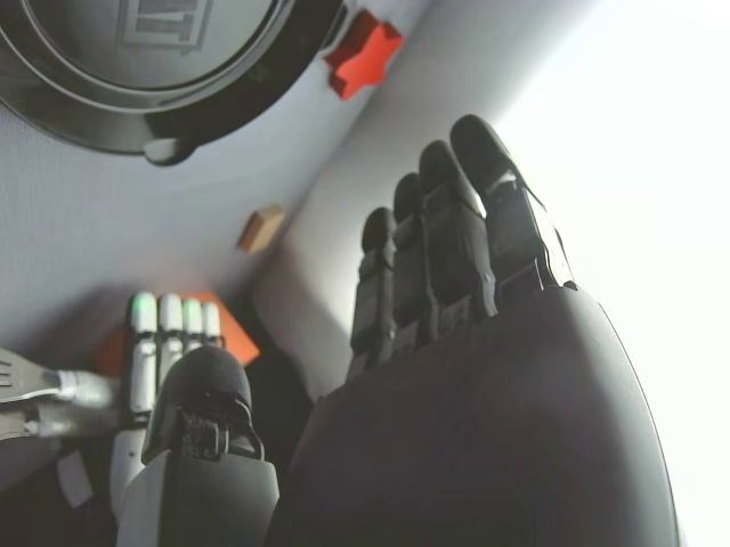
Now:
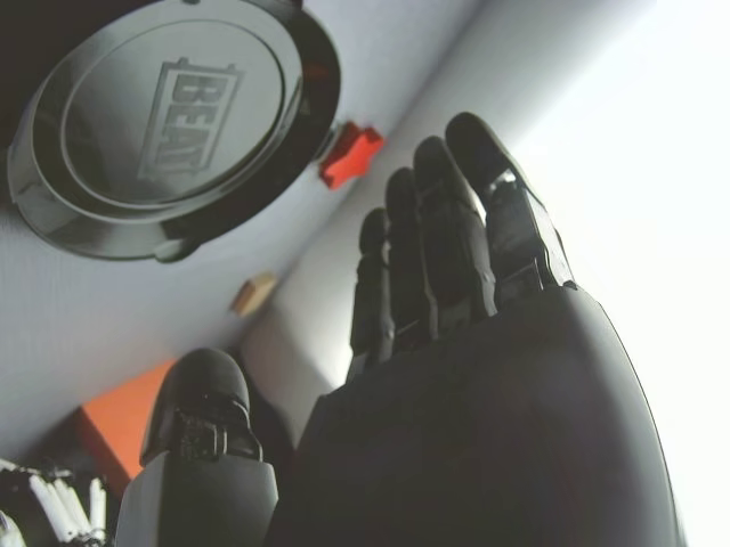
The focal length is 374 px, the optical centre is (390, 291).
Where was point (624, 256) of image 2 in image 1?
[672, 180]
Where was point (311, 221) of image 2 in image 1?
[322, 145]
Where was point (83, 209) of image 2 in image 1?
[55, 81]
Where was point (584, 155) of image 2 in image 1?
[634, 58]
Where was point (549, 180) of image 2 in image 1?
[591, 90]
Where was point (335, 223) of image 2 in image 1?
[348, 150]
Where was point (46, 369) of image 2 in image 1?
[43, 294]
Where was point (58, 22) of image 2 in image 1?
out of view
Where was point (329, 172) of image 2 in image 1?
[340, 74]
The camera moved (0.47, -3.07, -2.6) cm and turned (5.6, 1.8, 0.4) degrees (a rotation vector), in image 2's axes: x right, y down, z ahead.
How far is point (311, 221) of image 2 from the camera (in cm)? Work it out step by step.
Same point in image 1: (322, 145)
Lens distortion: small
With the camera's turn undone = (322, 145) rotated by (-5.6, -1.8, -0.4) degrees = (311, 185)
Disparity in y = 185 − 221 = -36 px
Pixels from centre = 185 − 291 = -106 px
Depth = (focal length × move down − pixels from centre × move ahead) ÷ disparity = (374 × (-3.07) − (-106) × (-2.6)) ÷ (-36) = (-1148.18 − 275.6) ÷ (-36) = -1423.78 ÷ (-36) = 39.5 cm
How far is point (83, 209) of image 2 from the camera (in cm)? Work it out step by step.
Same point in image 1: (55, 81)
Lens distortion: too large to triangulate
Depth by eye ≈ 17.8 cm
